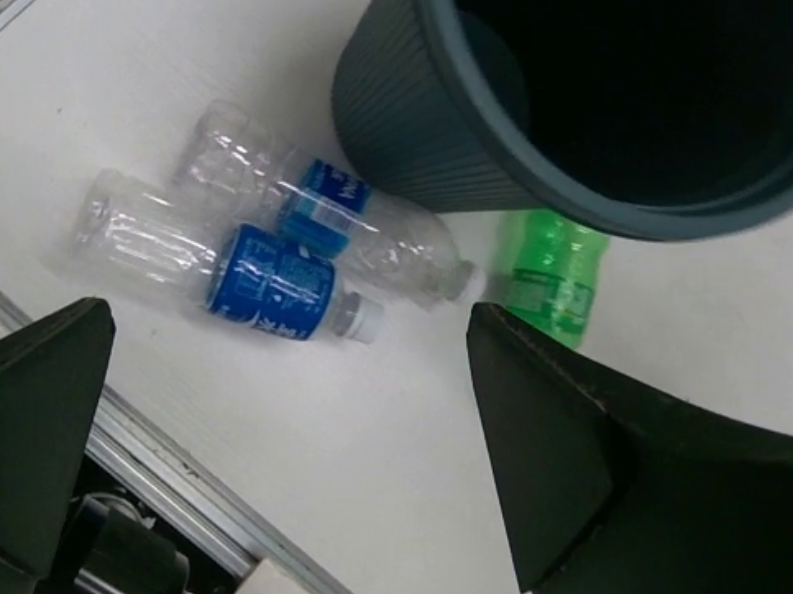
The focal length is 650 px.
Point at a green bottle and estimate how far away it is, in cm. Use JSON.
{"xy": [554, 273], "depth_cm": 46.7}
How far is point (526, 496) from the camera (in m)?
0.109
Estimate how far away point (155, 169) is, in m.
0.448
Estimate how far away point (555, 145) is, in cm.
47.4
